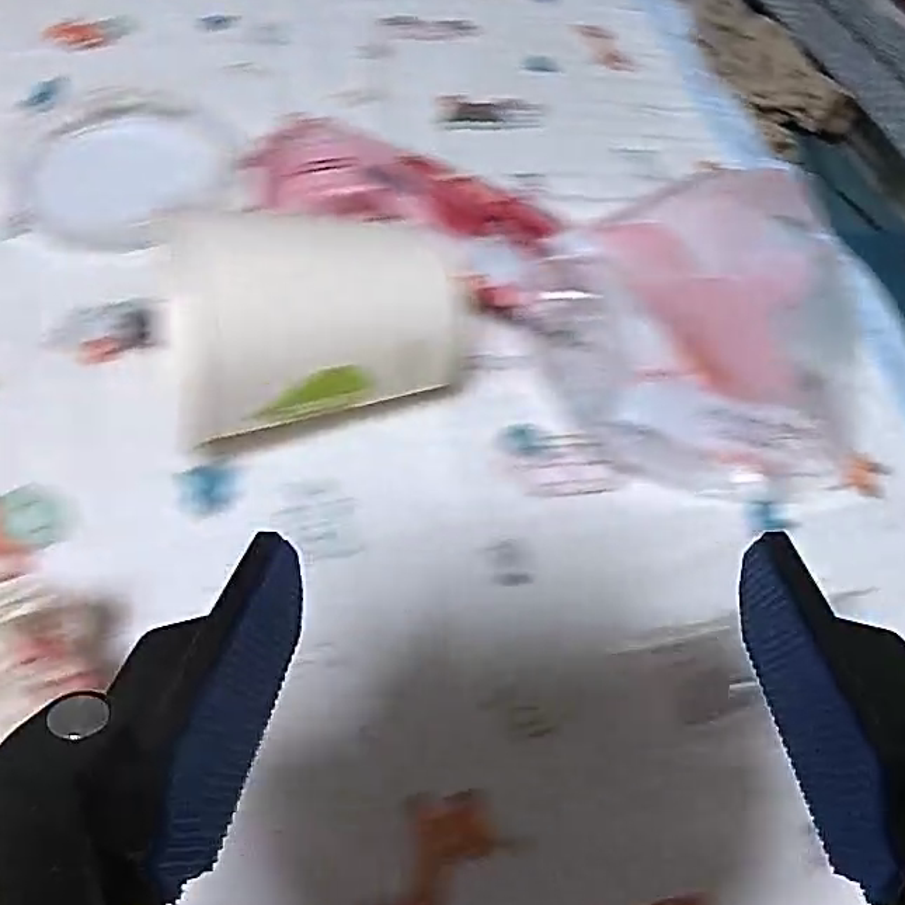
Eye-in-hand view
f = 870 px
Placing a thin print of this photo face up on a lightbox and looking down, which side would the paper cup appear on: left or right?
left
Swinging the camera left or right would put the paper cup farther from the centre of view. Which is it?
right
